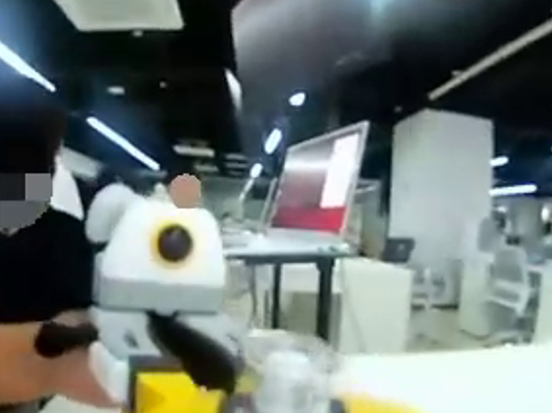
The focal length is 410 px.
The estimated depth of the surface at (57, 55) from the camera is 3.84 m.
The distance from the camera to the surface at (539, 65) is 3.22 m.
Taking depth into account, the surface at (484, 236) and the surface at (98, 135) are 5.38 m apart.
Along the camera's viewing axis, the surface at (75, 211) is 0.80 m out.
